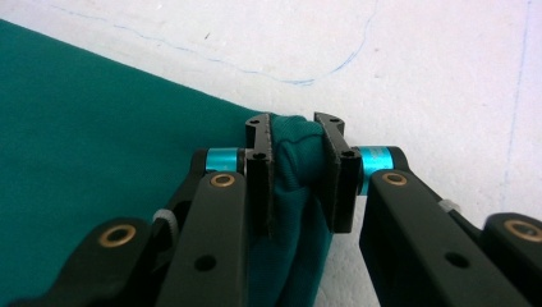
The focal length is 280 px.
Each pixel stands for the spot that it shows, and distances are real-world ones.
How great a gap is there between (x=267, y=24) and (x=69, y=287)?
14.1 cm

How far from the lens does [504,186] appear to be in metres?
0.11

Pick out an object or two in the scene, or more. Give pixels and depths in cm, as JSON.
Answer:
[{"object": "mat", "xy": [433, 69], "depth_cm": 13.2}, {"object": "shirt", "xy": [95, 128], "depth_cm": 11.0}]

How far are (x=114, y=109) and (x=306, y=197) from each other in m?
0.09

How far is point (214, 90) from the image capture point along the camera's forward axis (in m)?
0.13

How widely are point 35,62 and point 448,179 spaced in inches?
7.41

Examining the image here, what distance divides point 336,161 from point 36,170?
109mm

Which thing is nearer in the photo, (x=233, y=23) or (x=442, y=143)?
(x=442, y=143)

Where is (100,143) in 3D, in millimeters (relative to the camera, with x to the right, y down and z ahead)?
(-66, -4, 108)

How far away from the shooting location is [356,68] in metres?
0.14

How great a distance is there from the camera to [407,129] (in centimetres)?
12.0

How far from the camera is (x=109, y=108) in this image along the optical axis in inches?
4.49

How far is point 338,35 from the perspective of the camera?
14.4 centimetres

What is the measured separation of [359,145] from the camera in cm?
11.8

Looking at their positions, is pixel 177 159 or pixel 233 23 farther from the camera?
pixel 233 23

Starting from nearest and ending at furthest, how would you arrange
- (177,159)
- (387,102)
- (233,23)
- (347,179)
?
(347,179)
(177,159)
(387,102)
(233,23)

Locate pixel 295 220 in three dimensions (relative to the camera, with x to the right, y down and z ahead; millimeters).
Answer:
(8, 22, 91)

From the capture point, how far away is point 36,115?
0.11 metres
